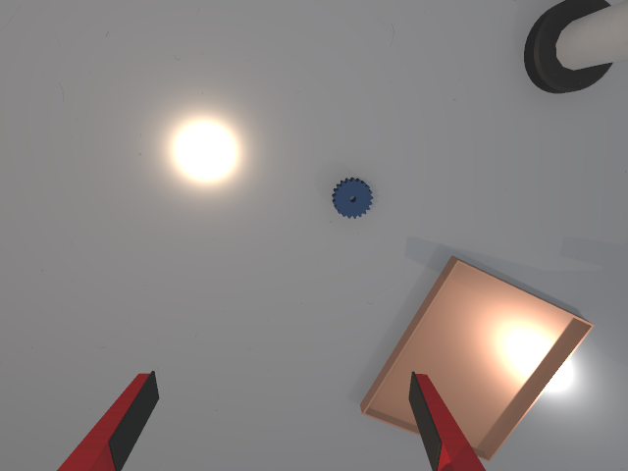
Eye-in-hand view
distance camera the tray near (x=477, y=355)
That's 47.7 cm.
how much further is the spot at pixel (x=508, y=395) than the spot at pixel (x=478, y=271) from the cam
7.1 cm, approximately.
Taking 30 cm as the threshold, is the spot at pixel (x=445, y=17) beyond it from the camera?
Yep
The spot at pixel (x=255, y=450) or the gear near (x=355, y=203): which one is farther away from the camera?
The spot at pixel (x=255, y=450), I'd say.
